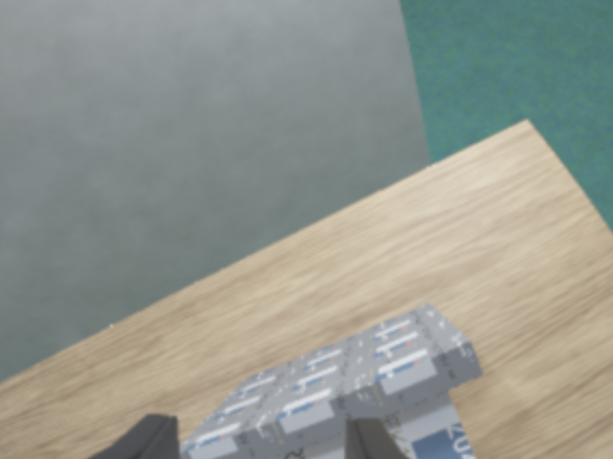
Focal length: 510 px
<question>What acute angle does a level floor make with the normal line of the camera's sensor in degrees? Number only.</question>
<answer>58</answer>
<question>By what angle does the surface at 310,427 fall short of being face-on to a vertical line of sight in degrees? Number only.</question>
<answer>27</answer>
